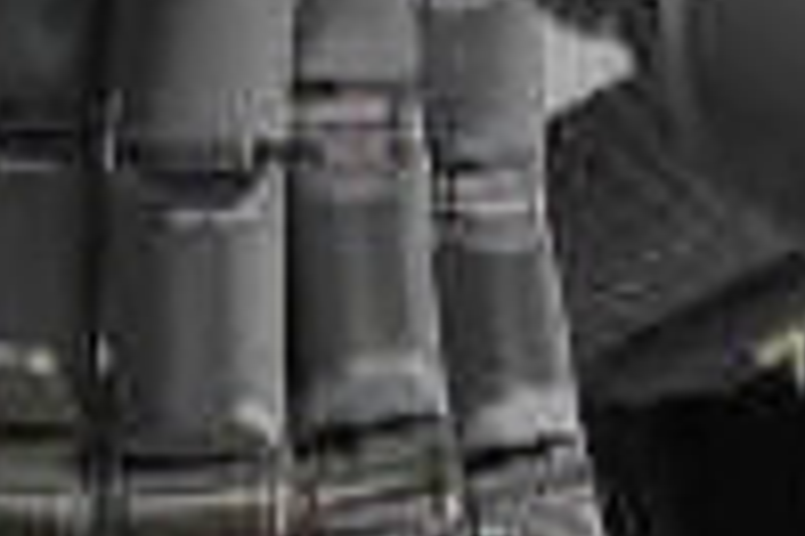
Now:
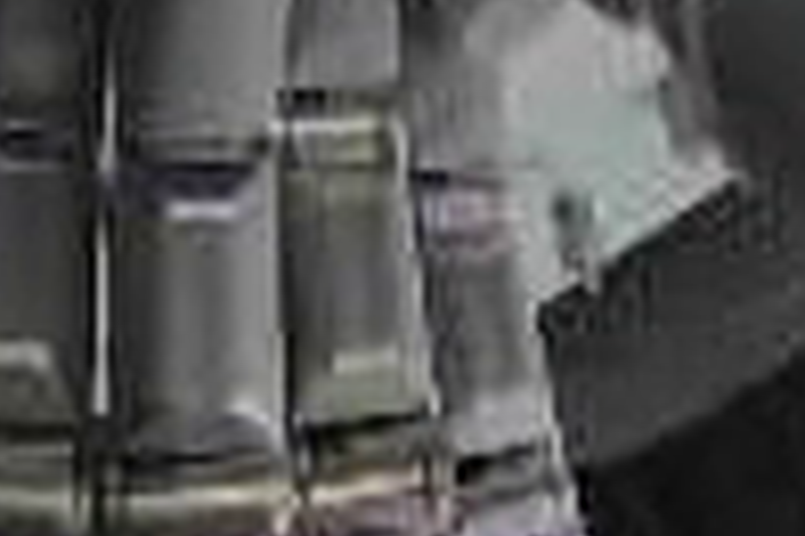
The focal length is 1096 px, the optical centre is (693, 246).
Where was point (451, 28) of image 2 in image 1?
moved
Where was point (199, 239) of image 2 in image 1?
moved
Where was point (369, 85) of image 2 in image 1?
moved
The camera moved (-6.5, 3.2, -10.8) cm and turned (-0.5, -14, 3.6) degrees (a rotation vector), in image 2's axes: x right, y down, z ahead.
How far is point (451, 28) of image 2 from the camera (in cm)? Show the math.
In image 1: it moved, so can't triangulate
Depth ≈ 11.6 cm
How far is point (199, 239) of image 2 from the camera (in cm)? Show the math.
In image 1: it moved, so can't triangulate
Depth ≈ 8.5 cm
